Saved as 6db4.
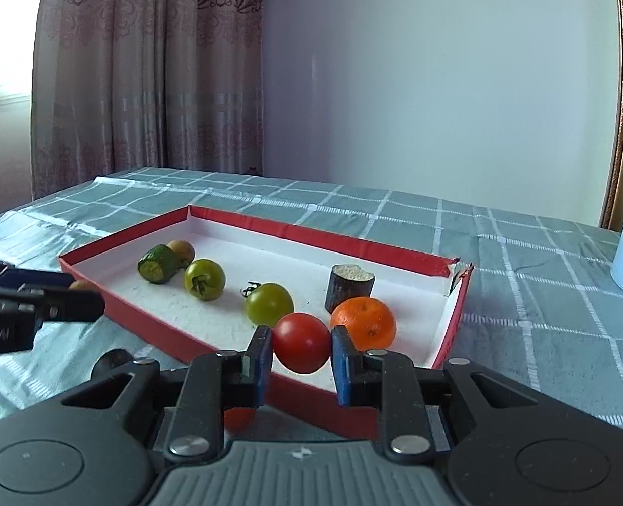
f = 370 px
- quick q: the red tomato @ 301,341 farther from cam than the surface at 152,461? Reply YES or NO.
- YES
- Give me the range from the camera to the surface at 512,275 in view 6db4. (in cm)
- Approximately 37.1cm.
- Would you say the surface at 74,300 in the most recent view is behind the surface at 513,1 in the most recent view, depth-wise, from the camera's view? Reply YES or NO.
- NO
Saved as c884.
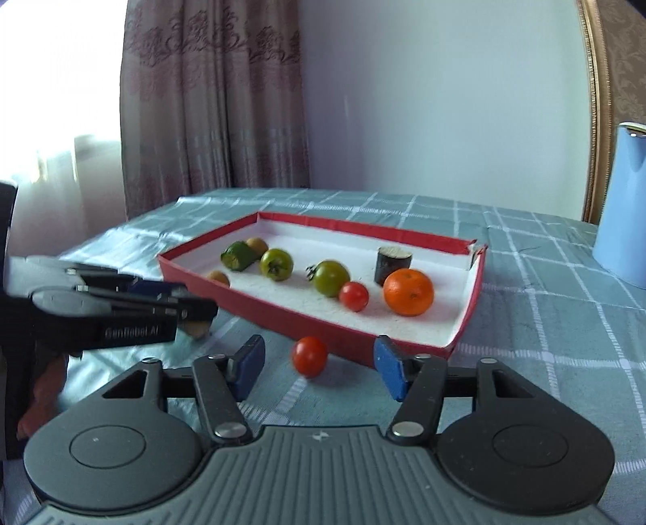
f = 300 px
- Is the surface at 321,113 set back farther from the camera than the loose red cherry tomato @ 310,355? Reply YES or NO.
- YES
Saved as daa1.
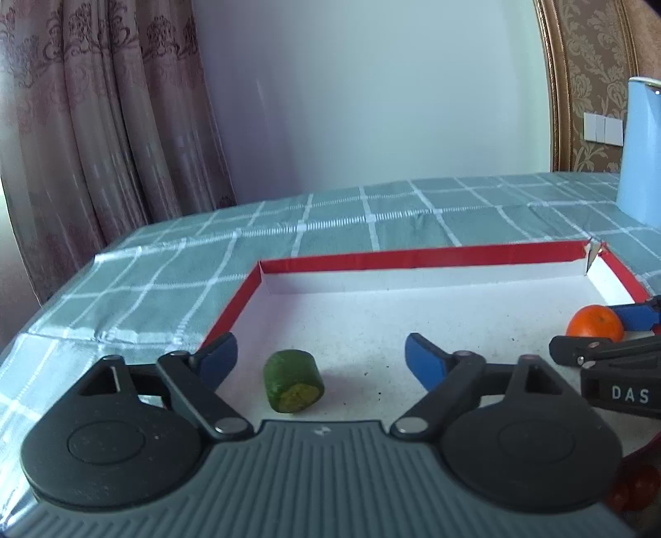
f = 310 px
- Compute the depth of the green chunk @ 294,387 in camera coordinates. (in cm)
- It's 15.0cm away.
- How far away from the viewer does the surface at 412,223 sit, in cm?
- I'd estimate 36.9cm.
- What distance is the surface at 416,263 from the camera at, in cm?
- It's roughly 24.6cm from the lens.
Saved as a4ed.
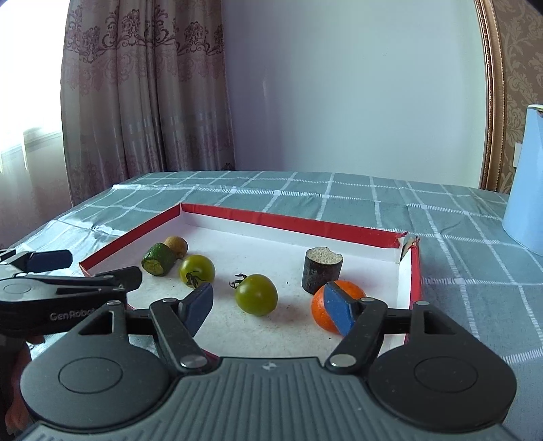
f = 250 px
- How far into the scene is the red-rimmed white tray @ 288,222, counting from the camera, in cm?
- Somewhere near 30.4cm.
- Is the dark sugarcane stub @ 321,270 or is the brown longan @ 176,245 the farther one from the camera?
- That would be the brown longan.
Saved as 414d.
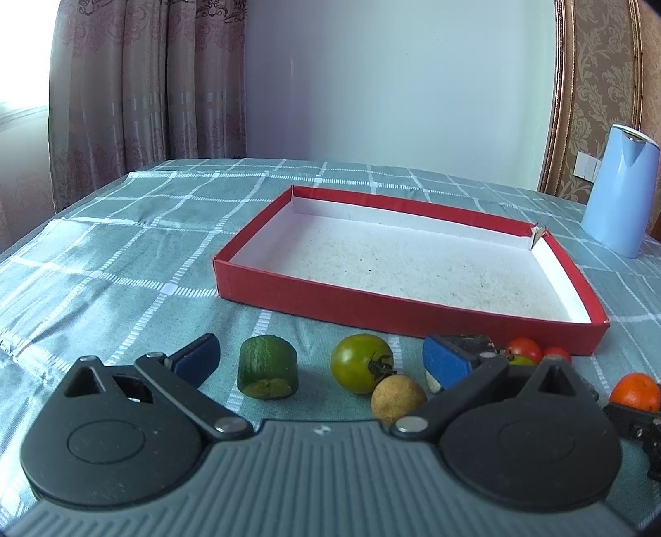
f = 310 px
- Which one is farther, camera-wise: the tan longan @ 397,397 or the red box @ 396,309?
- My answer is the red box.
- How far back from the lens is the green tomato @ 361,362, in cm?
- Looks like 15.1cm.
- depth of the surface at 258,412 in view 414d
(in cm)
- I'd estimate 14.8cm.
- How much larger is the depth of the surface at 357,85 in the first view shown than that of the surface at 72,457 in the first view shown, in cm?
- It's 111.2cm deeper.
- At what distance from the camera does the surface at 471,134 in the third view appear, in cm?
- Approximately 87.7cm.
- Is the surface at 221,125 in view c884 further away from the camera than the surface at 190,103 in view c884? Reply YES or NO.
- YES
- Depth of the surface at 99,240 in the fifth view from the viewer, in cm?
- Depth: 29.7cm.
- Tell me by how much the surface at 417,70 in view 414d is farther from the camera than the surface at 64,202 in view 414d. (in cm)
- 34.8cm.
